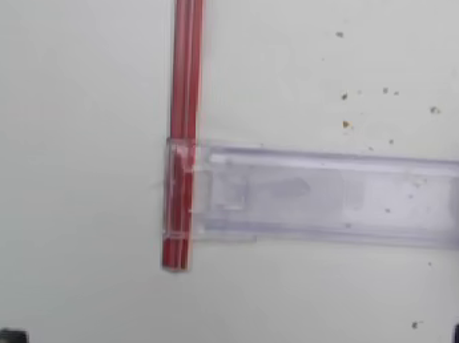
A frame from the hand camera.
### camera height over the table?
Approximately 254 mm.

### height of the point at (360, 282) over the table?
Approximately 0 mm.

